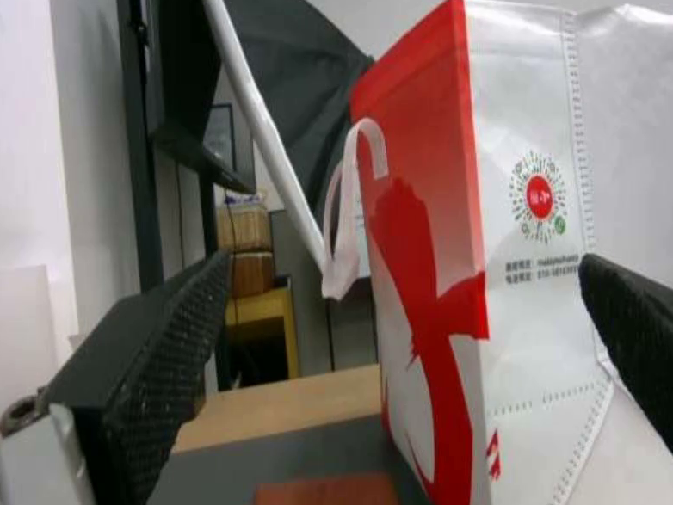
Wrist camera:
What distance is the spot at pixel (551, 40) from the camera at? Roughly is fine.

~28 cm

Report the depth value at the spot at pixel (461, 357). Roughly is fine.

~28 cm

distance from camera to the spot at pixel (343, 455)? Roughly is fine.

~52 cm

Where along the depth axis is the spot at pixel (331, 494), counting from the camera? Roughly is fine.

~40 cm

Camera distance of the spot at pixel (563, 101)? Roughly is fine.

~28 cm

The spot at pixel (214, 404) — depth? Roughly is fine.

~83 cm

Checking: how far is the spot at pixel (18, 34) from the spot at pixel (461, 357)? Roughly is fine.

~100 cm

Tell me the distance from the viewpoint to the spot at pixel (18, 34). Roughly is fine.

~87 cm

